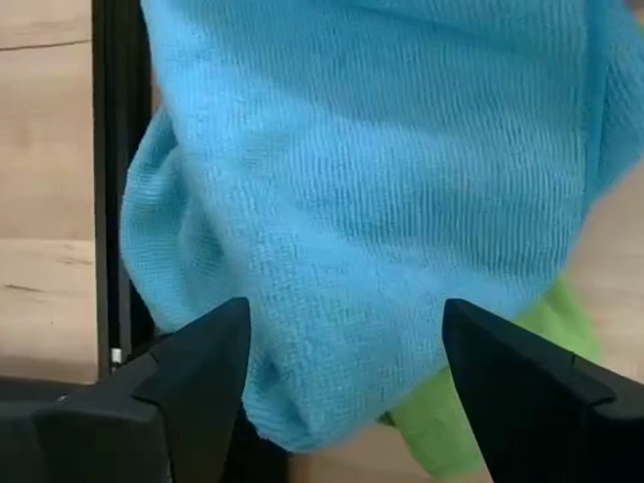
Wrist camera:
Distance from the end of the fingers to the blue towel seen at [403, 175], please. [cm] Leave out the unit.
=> 5.5
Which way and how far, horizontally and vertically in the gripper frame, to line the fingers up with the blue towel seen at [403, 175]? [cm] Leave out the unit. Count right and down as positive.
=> 1.9, -2.9
